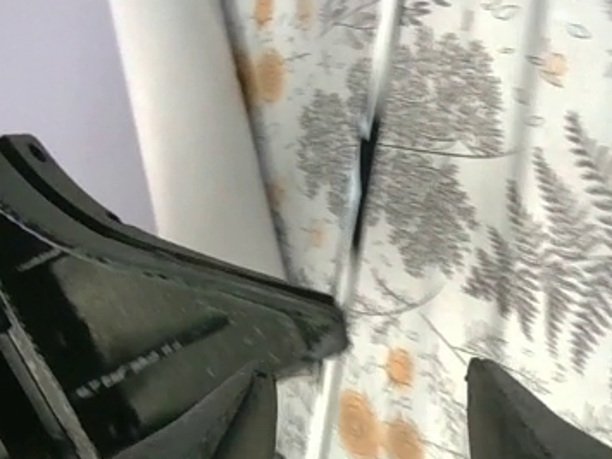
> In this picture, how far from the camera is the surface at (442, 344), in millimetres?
Depth: 325 mm.
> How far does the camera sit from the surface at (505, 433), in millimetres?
Approximately 106 mm.
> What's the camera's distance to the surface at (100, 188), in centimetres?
Estimated at 66.8 cm.
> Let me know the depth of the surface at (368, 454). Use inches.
Estimated at 15.1 in.
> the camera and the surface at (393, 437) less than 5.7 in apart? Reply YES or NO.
NO
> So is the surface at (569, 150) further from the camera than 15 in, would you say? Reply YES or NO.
NO
